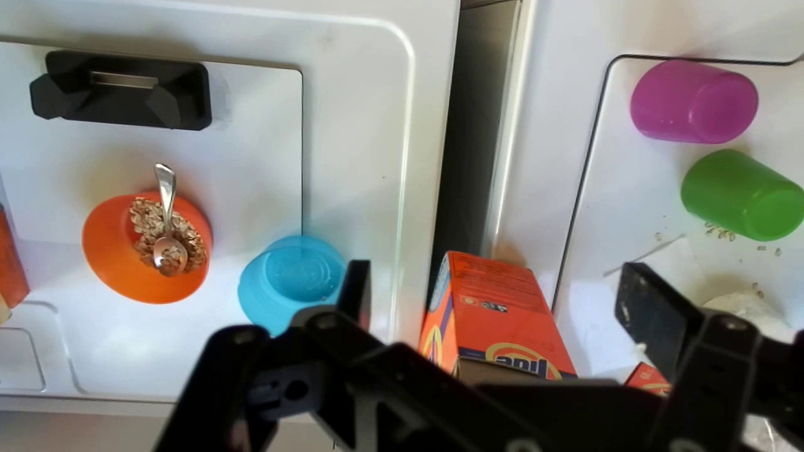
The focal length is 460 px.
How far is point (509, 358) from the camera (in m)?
0.358
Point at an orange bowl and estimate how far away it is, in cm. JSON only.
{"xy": [110, 237], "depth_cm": 47.1}
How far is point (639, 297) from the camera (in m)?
0.144
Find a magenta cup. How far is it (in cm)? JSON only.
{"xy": [693, 99], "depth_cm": 37.6}
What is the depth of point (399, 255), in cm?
51.6
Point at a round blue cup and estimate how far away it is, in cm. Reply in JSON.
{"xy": [291, 278], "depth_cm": 52.3}
